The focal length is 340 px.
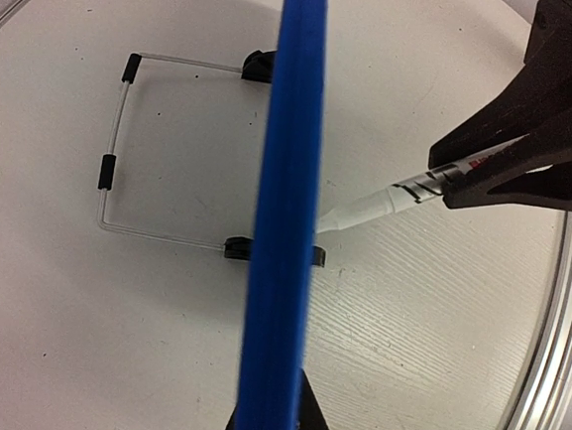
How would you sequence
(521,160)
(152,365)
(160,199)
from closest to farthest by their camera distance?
(521,160) → (152,365) → (160,199)

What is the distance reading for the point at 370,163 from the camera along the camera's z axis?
28.9 centimetres

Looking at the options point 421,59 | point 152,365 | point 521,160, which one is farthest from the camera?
point 421,59

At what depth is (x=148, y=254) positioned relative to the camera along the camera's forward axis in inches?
9.28

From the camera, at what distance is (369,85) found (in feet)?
1.019

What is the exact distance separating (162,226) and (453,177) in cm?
20.4

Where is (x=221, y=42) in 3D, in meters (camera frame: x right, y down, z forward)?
(-0.062, -0.166, 0.292)

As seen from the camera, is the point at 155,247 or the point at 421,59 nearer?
the point at 155,247

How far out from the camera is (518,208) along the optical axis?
0.316 metres

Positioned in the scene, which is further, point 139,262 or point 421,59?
point 421,59

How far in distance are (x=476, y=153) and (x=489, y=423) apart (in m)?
0.304

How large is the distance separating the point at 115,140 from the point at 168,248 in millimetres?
102

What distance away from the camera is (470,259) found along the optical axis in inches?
11.30

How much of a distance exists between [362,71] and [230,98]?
0.450 ft

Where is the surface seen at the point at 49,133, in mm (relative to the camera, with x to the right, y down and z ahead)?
(-208, -71, 240)

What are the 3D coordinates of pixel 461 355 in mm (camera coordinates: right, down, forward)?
(161, 129, 263)

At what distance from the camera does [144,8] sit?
287 mm

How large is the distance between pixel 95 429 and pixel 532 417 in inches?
16.53

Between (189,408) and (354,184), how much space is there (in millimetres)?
222

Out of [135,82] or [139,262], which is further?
[135,82]

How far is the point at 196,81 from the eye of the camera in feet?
0.907

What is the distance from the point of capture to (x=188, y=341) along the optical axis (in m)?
0.227

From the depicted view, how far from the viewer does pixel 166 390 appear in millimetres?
215
